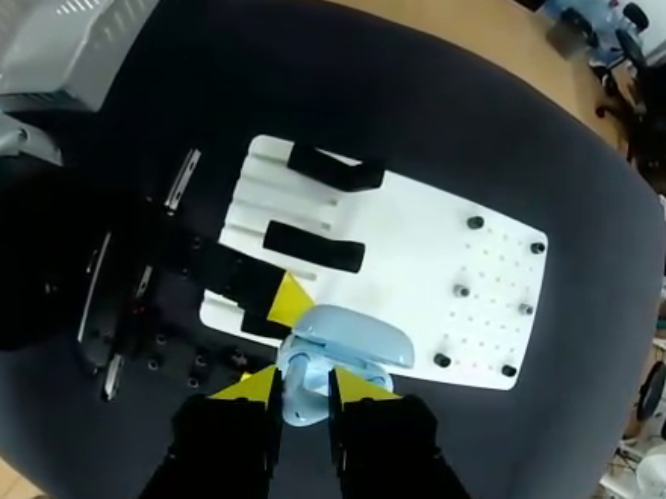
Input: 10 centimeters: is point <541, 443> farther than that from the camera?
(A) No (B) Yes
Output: B
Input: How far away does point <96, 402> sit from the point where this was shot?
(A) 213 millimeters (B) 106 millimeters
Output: A
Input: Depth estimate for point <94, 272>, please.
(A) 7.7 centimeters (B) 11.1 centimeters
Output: B
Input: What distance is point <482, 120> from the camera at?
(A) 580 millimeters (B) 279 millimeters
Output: B
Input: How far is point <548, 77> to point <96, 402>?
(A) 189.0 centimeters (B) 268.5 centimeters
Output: A
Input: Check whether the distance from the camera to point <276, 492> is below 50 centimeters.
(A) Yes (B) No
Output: A
